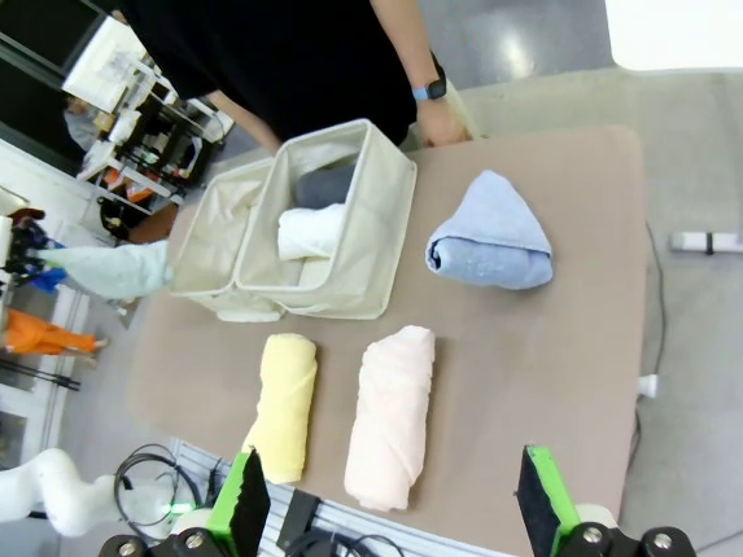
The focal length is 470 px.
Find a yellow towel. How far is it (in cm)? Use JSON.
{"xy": [276, 434], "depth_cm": 68.1}
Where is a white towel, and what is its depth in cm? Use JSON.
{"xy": [387, 454], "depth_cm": 56.9}
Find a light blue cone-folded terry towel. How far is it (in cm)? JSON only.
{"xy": [493, 242], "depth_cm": 50.9}
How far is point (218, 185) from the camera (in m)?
0.934
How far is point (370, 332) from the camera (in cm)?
72.3
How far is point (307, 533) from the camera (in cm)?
83.3
